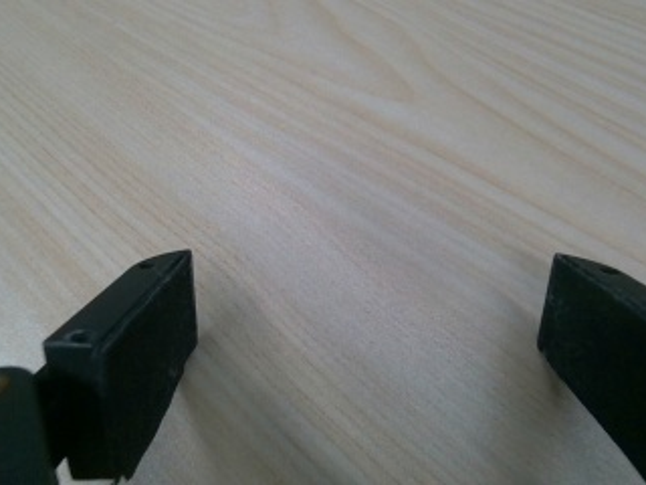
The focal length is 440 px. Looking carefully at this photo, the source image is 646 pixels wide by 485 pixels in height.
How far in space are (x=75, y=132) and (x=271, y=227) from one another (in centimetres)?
7.2

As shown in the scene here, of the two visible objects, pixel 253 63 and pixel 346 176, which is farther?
pixel 253 63

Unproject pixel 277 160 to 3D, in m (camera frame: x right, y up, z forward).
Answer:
(-0.013, 0.024, 0.130)

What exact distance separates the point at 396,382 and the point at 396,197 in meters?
0.051

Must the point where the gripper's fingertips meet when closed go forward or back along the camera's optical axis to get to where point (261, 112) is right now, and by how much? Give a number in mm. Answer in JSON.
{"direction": "forward", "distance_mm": 27}

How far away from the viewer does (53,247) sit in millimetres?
117

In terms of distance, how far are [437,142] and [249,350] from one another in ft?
0.269

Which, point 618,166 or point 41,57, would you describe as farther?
point 41,57

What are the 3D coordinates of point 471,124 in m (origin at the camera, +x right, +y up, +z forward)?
(0.046, 0.037, 0.136)

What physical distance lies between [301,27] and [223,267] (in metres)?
0.098

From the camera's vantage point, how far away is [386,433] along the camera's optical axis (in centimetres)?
9.5

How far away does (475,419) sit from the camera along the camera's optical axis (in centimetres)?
9.6

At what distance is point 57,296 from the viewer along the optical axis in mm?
110

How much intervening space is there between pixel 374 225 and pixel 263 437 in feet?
0.195

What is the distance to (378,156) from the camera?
0.131 meters

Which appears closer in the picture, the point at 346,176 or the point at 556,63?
the point at 346,176

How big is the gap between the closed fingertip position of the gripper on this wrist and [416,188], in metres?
0.032

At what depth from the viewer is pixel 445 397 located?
0.323 feet

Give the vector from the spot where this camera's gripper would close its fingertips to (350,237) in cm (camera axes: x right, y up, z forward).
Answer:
(-0.2, 1.0, 0.6)

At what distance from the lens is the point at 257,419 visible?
0.096 m

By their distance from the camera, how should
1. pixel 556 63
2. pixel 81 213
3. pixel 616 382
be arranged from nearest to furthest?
1. pixel 616 382
2. pixel 81 213
3. pixel 556 63

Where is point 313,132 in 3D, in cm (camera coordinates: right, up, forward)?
(-0.3, 3.4, 13.5)

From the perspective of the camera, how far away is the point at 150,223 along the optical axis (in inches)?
4.74

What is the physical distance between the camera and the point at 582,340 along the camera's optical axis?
0.080 m

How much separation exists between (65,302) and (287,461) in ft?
0.222

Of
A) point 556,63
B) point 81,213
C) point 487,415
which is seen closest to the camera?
point 487,415

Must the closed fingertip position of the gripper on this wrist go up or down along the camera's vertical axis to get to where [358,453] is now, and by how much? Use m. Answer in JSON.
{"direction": "down", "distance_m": 0.036}
